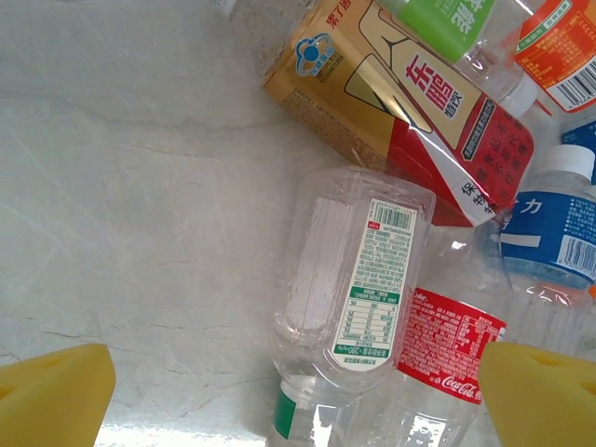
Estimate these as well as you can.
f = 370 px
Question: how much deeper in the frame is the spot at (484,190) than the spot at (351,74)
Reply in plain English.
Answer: The depth offset of the spot at (484,190) relative to the spot at (351,74) is 2.5cm.

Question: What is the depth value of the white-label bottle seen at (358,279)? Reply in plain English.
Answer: The camera is separated from the white-label bottle seen at (358,279) by 16.0cm.

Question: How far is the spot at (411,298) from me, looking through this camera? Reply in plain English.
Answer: Looking through the camera, the spot at (411,298) is about 17.4cm away.

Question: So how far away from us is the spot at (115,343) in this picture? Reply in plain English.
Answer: Measured from the camera, the spot at (115,343) is 17.9cm away.

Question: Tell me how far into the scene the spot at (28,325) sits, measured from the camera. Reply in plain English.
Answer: The distance from the camera to the spot at (28,325) is 16.6cm.

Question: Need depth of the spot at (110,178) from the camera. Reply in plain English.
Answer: From the viewpoint of this photo, the spot at (110,178) is 17.7cm away.

